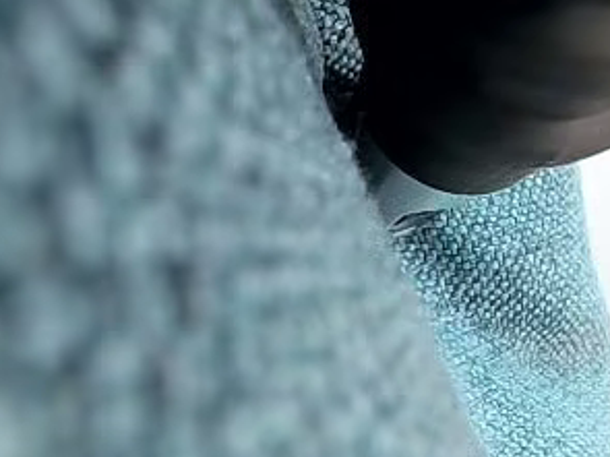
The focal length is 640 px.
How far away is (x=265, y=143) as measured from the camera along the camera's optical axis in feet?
0.195

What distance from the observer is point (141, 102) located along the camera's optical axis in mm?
50

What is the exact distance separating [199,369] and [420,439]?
1.13 inches

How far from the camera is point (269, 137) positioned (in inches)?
2.35

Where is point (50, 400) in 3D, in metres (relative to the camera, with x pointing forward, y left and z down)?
(0.043, 0.017, 0.012)

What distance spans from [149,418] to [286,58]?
38 mm

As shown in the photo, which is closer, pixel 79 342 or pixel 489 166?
pixel 79 342

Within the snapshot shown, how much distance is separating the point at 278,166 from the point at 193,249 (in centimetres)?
1.3

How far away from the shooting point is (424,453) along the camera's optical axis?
0.068m

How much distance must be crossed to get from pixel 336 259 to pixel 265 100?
1.7cm

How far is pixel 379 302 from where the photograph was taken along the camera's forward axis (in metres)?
0.070

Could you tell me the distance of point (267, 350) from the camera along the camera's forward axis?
0.181 feet

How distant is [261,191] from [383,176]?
0.120ft

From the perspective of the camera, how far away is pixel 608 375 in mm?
134

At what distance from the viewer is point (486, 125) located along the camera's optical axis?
0.221 ft

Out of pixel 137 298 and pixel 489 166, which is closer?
pixel 137 298

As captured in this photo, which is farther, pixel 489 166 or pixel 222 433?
pixel 489 166

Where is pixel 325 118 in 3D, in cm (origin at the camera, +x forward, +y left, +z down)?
(7.6, -0.2, -1.3)

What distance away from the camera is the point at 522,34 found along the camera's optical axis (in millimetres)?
55

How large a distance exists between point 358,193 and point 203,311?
33 millimetres

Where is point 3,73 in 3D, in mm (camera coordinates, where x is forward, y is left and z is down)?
(43, 21, -11)
